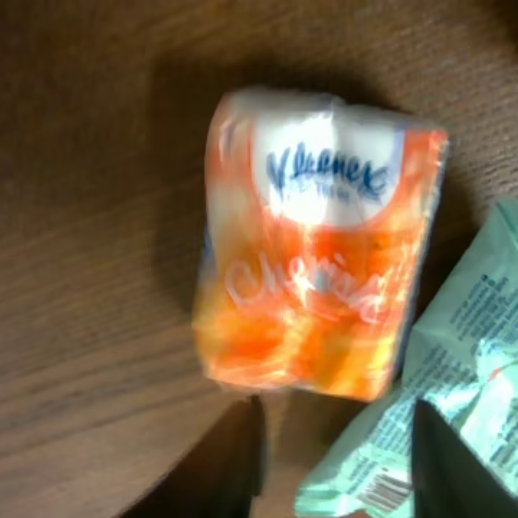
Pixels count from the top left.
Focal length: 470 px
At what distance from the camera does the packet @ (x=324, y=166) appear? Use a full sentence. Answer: The packet @ (x=324, y=166) appears at a camera distance of 9.2 centimeters.
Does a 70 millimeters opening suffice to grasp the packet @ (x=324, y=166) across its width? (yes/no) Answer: Yes
